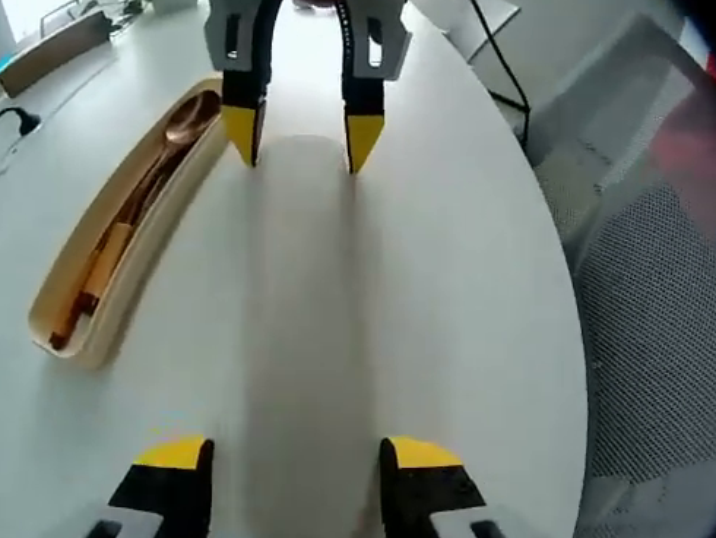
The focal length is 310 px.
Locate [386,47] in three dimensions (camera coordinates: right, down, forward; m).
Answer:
(0.019, -0.108, 0.123)

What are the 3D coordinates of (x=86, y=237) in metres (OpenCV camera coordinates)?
(-0.150, -0.023, 0.124)

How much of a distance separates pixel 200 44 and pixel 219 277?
407mm

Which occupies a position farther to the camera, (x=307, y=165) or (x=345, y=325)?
(x=307, y=165)

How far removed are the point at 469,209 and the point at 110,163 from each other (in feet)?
0.90

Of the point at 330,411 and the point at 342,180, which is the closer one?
the point at 330,411

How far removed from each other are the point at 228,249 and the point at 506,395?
167 mm

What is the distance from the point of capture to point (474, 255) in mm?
181

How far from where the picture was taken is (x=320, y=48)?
12.67 inches

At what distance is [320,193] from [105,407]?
0.17 meters

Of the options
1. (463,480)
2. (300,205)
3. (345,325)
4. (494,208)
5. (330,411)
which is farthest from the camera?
(494,208)

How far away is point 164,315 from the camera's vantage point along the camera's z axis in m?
0.13

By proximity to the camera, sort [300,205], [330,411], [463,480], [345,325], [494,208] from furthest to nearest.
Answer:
[494,208]
[300,205]
[345,325]
[330,411]
[463,480]

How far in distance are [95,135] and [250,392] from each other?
0.28 metres

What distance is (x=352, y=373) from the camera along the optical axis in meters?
0.13

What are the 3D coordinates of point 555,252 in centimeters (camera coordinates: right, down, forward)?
(15.3, -1.7, 20.2)

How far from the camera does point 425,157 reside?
0.22 metres

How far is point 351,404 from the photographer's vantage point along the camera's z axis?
126mm

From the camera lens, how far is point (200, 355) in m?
0.12

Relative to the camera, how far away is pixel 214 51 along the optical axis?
12.0cm

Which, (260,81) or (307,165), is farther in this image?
(307,165)

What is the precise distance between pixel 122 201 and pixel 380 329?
6.73 inches

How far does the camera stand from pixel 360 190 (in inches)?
7.50
